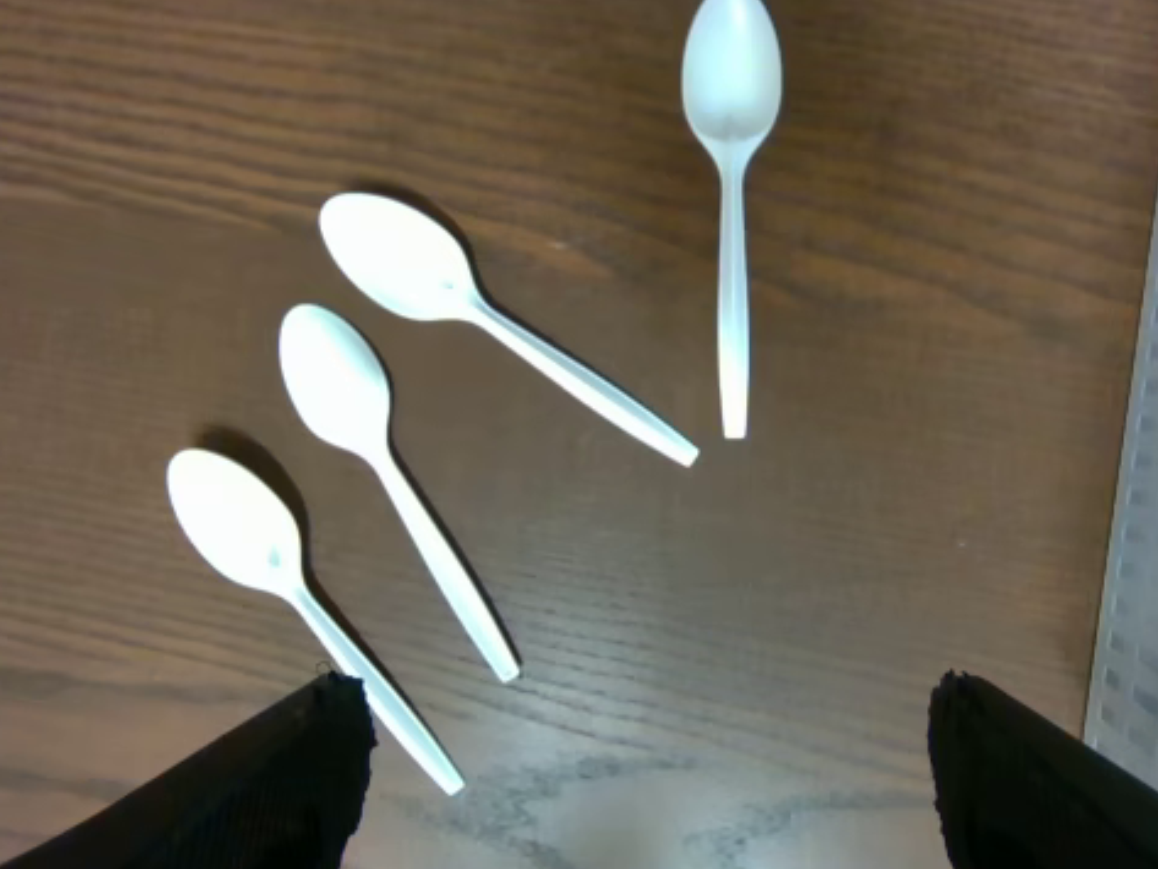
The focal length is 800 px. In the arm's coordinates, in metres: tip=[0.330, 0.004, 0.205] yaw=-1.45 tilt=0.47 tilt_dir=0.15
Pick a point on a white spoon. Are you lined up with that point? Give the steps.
White spoon: at (735, 47)
Where the gripper would land: (647, 531)
Gap right in the picture ≈ 0.032 m
Gap up in the picture ≈ 0.181 m
Picture right, in the arm's axes = (cos(yaw), sin(yaw)) = (cos(-1.45), sin(-1.45)) = (0.121, -0.993)
Picture up, in the arm's axes = (-sin(yaw), cos(yaw)) = (0.993, 0.121)
Move = gap right * picture right + gap up * picture up = 0.032 * (0.121, -0.993) + 0.181 * (0.993, 0.121) = (0.184, -0.010) m
Target = tip + move = (0.330, 0.004) + (0.184, -0.010) = (0.514, -0.006) m
Distance to move = sqrt(0.184^2 + (-0.010)^2) = 0.184 m
Lined up (within 0.02 m)? 0.184 >= 0.02, so no
